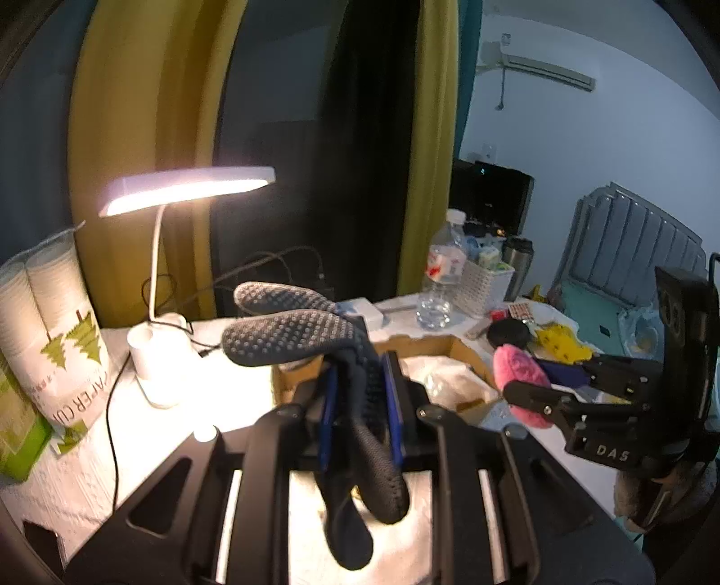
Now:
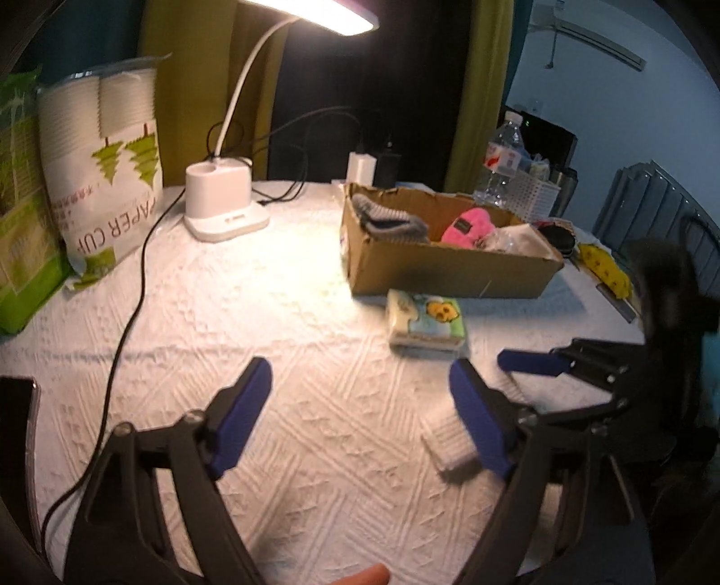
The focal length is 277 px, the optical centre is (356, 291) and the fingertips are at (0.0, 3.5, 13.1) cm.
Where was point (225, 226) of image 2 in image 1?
[171, 389]
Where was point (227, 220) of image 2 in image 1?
[172, 384]
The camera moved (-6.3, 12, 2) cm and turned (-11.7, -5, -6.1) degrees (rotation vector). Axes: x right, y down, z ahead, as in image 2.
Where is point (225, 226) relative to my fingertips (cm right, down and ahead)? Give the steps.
Match in image 1: (171, 389)
Lens distortion: too large to triangulate
Depth by eye ≈ 29.1 cm
Right of the camera ≈ -15.4 cm
Down from the camera ≈ -7.6 cm
From the fingertips = (right, down, depth) - fingertips = (-15.4, -7.6, 29.1) - (0.0, 3.5, 13.1) = (-15.4, -11.1, 16.0) cm
Between the fingers? no
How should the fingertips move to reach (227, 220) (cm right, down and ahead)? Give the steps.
Match in image 1: (172, 384)
Lens distortion: too large to triangulate
Depth by eye ≈ 30.1 cm
Right of the camera ≈ -15.7 cm
Down from the camera ≈ -8.6 cm
From the fingertips = (right, down, depth) - fingertips = (-15.7, -8.6, 30.1) - (0.0, 3.5, 13.1) = (-15.7, -12.1, 17.0) cm
Between the fingers? no
